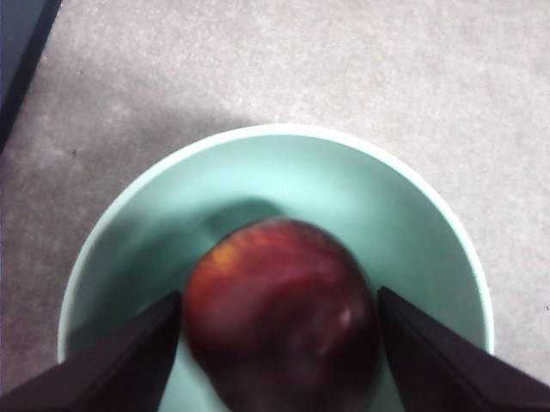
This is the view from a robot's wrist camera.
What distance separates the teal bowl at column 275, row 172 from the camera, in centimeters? 13.8
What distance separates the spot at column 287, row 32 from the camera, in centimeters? 17.6
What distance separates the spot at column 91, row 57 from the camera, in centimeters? 16.9
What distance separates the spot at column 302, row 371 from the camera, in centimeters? 8.8
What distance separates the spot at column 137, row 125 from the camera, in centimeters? 16.8
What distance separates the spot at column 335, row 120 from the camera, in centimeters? 17.4
